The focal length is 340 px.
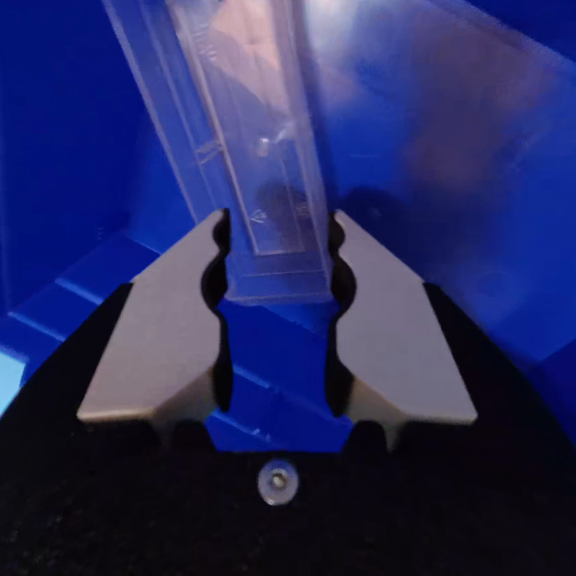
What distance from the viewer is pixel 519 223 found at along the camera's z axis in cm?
16.1

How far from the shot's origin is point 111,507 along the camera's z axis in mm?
51

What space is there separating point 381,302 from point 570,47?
4.51 inches

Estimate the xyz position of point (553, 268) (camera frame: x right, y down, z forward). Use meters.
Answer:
(0.131, -0.012, 0.171)

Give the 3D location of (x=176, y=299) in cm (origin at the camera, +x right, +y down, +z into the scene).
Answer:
(-2.9, 0.2, 8.9)

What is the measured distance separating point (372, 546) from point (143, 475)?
33mm

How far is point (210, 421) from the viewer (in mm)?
174

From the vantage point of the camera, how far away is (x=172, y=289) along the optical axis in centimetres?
9.2

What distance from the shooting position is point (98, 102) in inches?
5.29

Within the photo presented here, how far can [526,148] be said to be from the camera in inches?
5.55

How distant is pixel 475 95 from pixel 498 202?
2.01 inches

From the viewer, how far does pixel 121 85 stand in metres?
0.140

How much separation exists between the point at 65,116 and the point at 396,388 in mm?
149

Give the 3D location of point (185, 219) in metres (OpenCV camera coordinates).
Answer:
(-0.063, -0.043, 0.200)

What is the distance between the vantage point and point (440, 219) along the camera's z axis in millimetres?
169

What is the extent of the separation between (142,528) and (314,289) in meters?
0.124

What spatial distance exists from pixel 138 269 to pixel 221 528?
18.1 cm

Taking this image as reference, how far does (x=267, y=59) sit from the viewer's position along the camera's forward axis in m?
0.131
